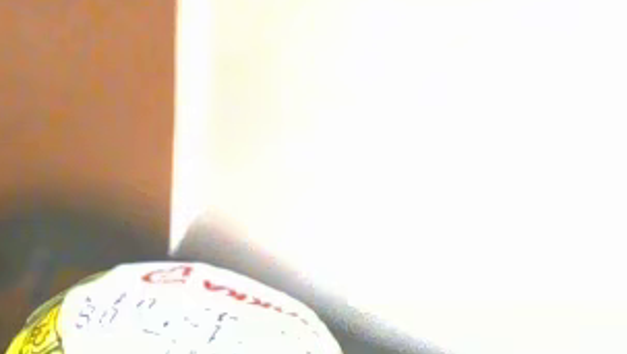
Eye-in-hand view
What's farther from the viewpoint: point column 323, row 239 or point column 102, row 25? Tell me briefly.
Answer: That's point column 323, row 239.
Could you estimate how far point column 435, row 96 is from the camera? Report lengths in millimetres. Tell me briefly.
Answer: 518mm, roughly.
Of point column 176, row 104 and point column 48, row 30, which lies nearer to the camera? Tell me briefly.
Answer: Point column 48, row 30 is in front.
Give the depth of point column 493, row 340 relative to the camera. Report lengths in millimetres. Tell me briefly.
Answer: Around 603mm.
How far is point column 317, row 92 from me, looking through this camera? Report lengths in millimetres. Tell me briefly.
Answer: Looks like 560mm.
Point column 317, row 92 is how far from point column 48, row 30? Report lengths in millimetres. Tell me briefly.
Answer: approx 226mm
